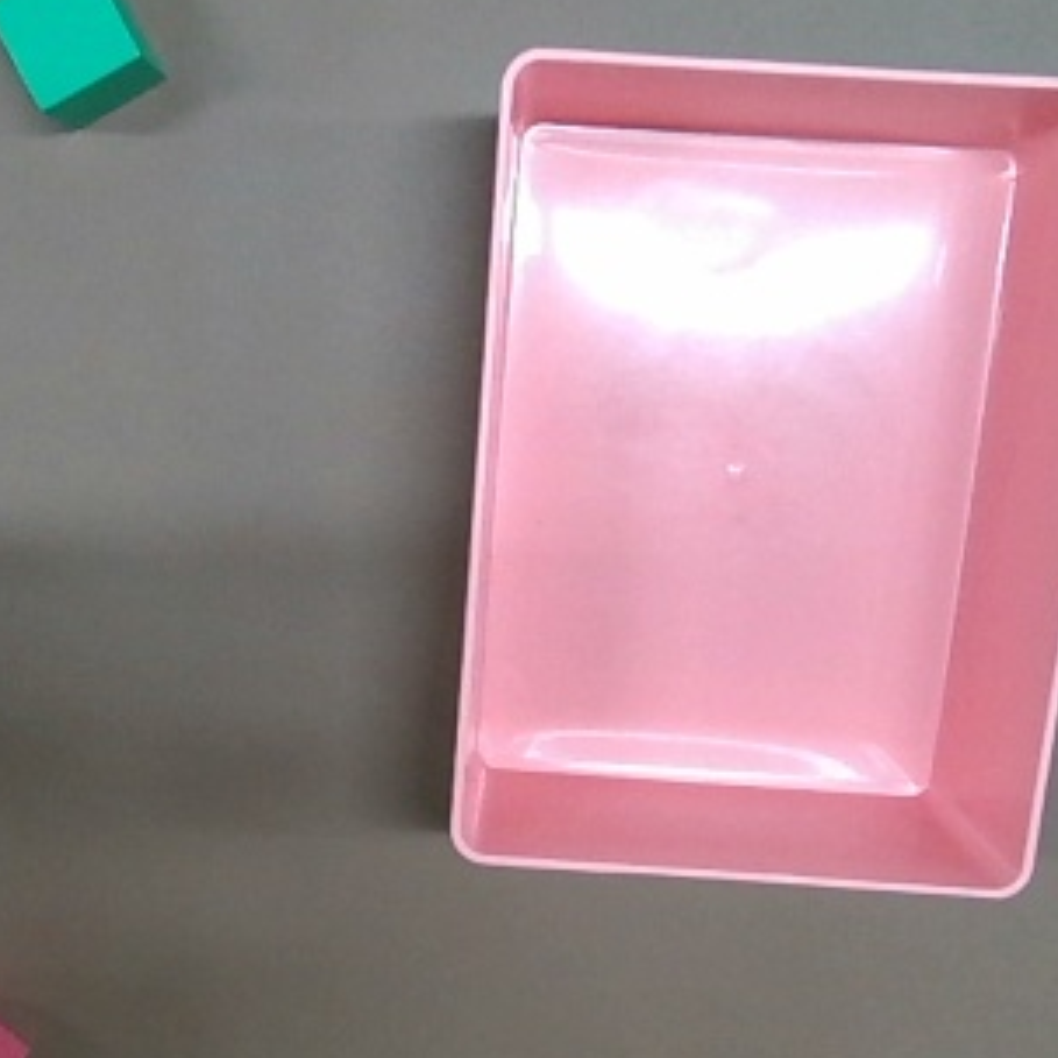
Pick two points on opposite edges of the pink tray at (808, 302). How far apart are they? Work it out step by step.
Physical size ≈ 32.6 cm
Opposite edges: (774, 878), (830, 67)
Apparent size = sqrt((830 - 774)^2 + (878 - 67)^2) = 813 px
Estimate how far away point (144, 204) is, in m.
0.613
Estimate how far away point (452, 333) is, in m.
0.619
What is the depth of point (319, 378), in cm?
62.6
